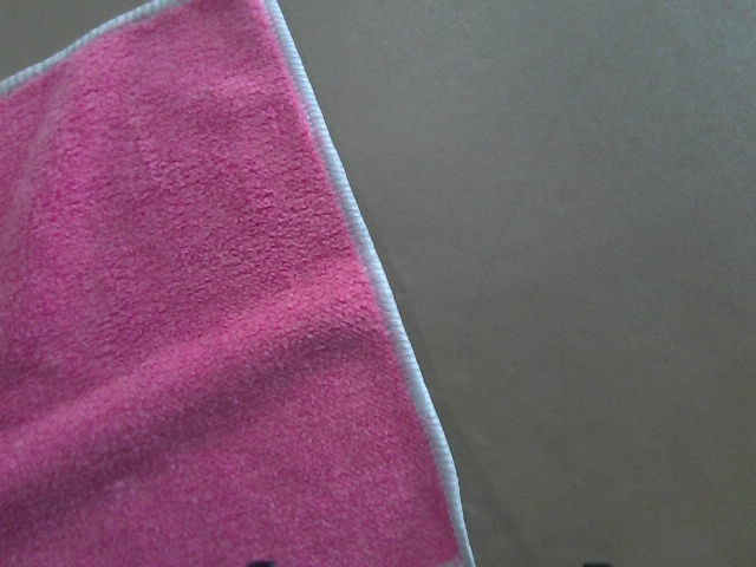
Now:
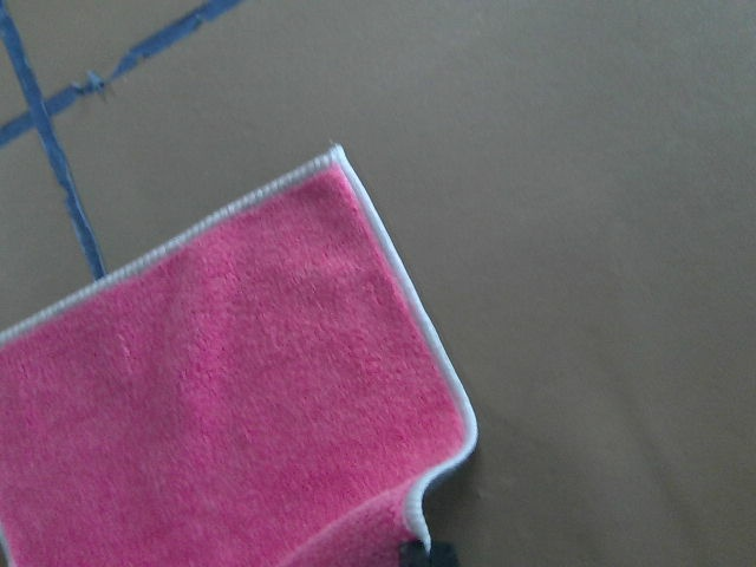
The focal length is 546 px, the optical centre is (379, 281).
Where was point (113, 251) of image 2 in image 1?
out of view
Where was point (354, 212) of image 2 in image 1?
[263, 27]
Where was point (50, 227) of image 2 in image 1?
out of view
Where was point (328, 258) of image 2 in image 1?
[227, 78]
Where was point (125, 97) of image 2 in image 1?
out of view
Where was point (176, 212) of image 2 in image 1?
[54, 27]
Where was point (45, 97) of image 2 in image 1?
out of view
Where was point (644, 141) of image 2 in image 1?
out of view
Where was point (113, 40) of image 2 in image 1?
out of view
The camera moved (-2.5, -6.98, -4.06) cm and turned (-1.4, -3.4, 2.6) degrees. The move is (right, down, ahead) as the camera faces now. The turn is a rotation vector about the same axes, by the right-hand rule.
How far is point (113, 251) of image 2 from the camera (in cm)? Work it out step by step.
Match in image 1: out of view, so can't triangulate
Estimated depth ≈ 27.5 cm
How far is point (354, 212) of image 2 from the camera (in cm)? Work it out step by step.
Match in image 1: (263, 27)
Lens distortion: small
Without the rotation = (263, 27) rotated by (1.4, 3.4, -2.6) degrees = (284, 18)
Disparity in y = 18 − 212 = -194 px
Pixels from centre = 18 − 281 = -263 px
Depth = (focal length × move down − pixels from centre × move ahead) ÷ disparity = (546 × (-6.98) − (-263) × (-4.06)) ÷ (-194) = (-3811.08 − 1067.78) ÷ (-194) = -4878.86 ÷ (-194) = 25.1 cm
